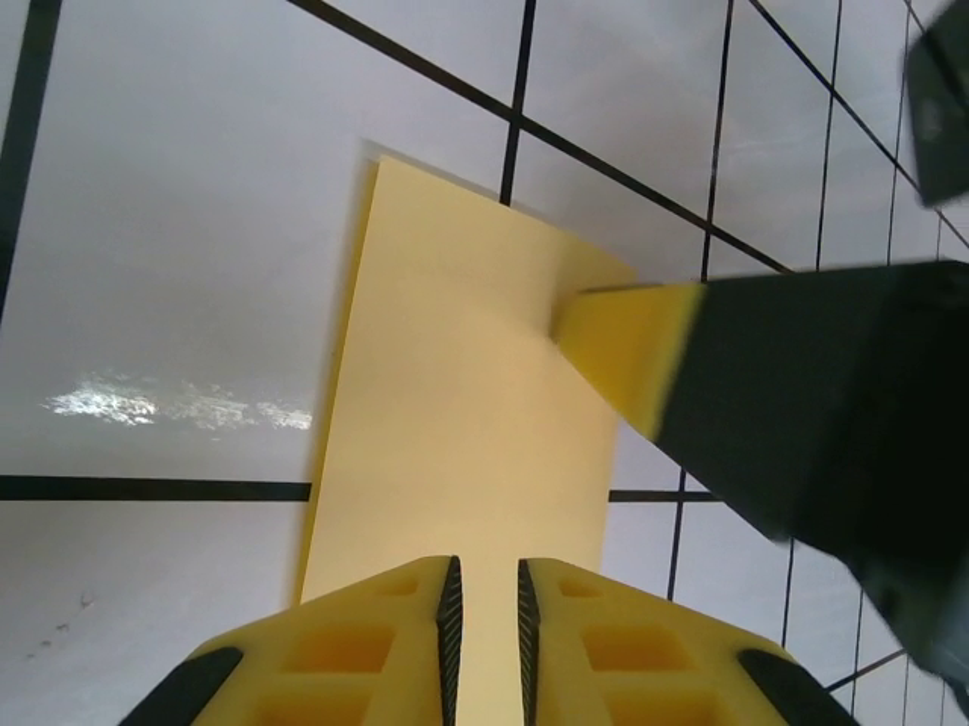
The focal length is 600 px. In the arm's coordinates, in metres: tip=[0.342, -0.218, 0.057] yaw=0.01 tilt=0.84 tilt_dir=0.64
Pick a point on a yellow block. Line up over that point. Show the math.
Yellow block: at (470, 445)
Spot straight below the gripper: (341, 522)
Gap right in the picture ≈ 0.036 m
Gap up in the picture ≈ 0.014 m
Picture right, in the arm's axes = (cos(yaw), sin(yaw)) = (cos(0.01), sin(0.01)) = (1.000, 0.010)
Picture up, in the arm's axes = (-sin(yaw), cos(yaw)) = (-0.010, 1.000)
Move = gap right * picture right + gap up * picture up = 0.036 * (1.000, 0.010) + 0.014 * (-0.010, 1.000) = (0.036, 0.014) m
New position = tip + move = (0.342, -0.218) + (0.036, 0.014) = (0.378, -0.204) m
Distance to move = sqrt(0.036^2 + 0.014^2) = 0.039 m
Lined up to begin with (within 0.02 m)? 0.039 >= 0.02, so no
